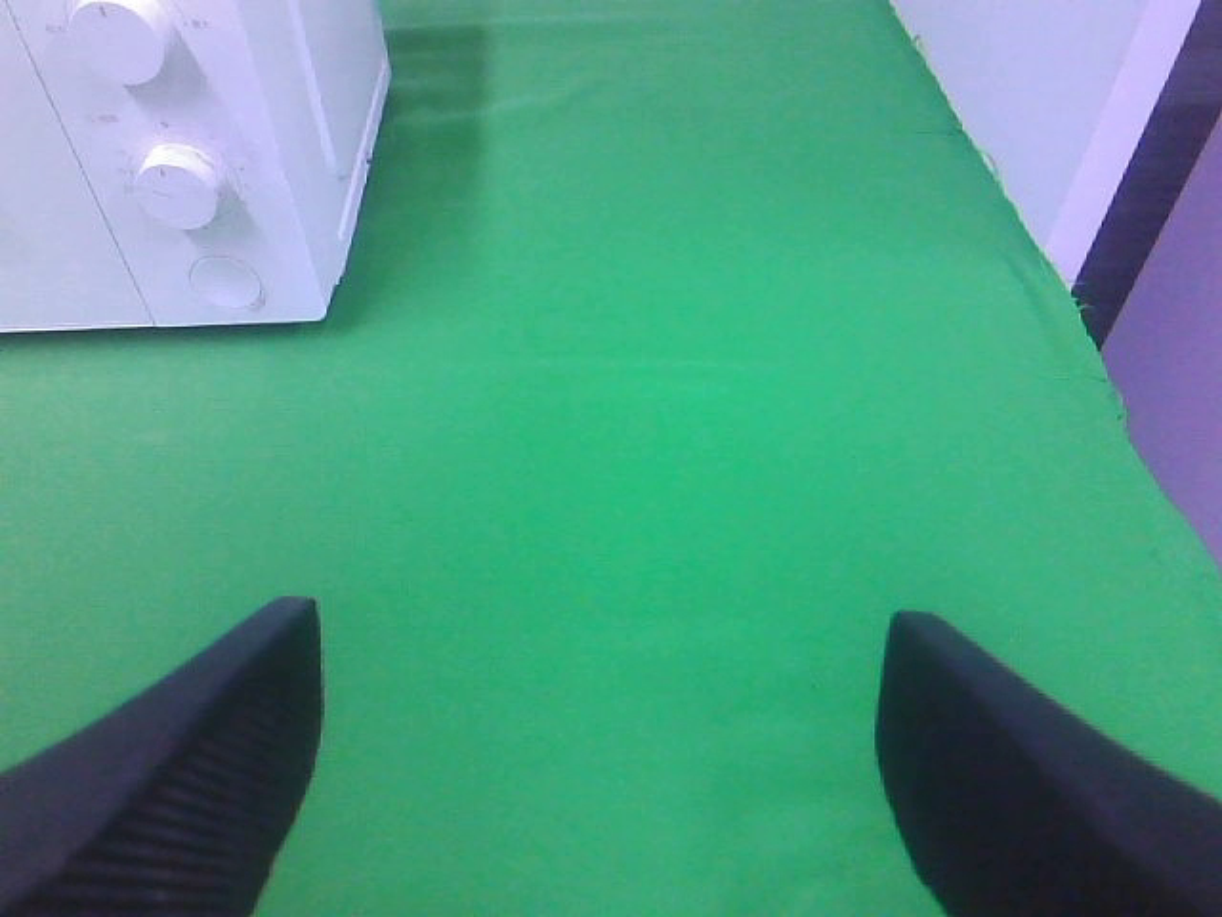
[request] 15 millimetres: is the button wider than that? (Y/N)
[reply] Y
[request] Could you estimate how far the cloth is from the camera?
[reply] 482 millimetres
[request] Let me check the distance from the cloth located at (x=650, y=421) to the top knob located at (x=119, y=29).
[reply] 285 millimetres
